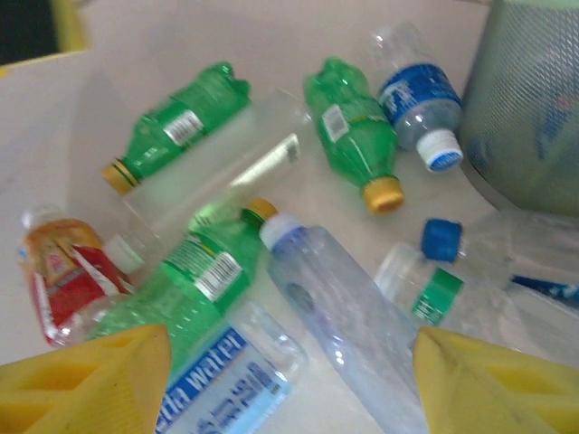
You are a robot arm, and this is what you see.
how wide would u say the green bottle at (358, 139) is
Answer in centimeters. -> Best guess: 5.5 cm.
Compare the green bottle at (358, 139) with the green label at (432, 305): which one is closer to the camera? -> The green label is closer.
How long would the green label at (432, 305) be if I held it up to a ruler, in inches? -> 1.3 in.
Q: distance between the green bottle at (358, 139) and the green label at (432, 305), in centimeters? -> Estimated: 13.4 cm.
